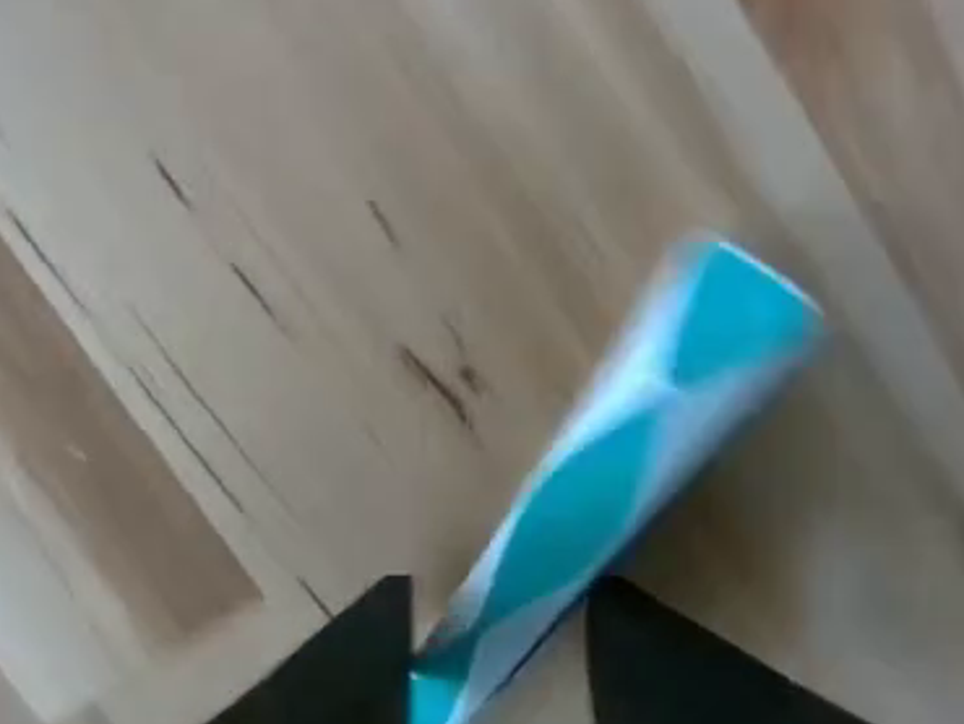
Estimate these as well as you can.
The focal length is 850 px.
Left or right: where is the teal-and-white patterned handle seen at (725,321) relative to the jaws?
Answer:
right
